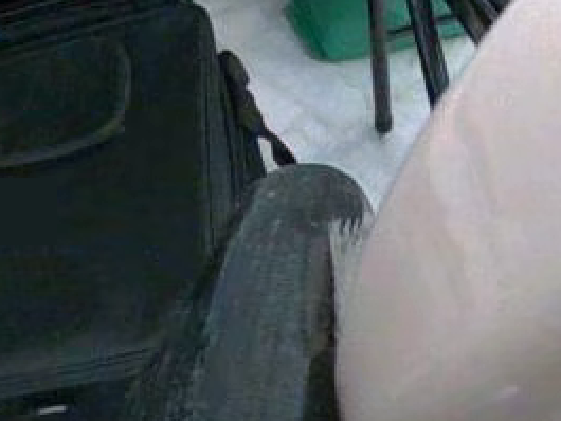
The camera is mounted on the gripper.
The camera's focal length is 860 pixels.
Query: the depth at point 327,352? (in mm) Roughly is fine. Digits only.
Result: 65
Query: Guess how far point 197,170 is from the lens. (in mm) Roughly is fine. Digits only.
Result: 769
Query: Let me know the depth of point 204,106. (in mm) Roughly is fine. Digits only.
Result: 824
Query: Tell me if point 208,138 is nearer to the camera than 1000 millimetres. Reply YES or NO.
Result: YES
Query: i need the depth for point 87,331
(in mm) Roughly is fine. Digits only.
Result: 672
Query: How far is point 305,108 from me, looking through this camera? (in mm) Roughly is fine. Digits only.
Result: 1131
